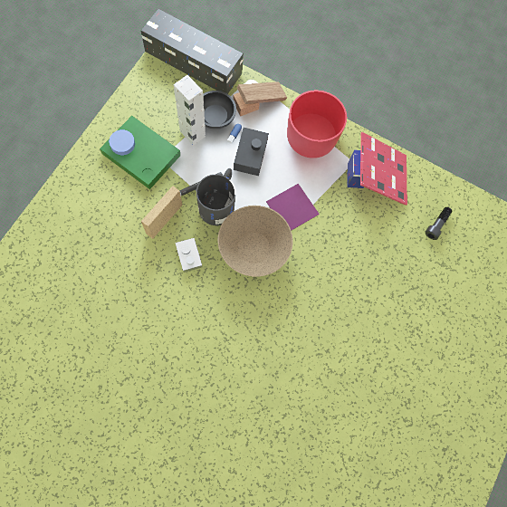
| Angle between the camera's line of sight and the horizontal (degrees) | 73° |
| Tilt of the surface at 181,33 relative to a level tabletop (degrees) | 0° |
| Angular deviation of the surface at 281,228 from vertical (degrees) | 36° |
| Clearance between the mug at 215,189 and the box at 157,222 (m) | 0.035 meters |
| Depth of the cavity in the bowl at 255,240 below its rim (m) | 0.053 meters |
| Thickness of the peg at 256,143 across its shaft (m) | 0.022 meters |
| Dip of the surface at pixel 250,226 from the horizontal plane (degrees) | 50° |
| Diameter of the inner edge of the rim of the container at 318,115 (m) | 0.118 meters |
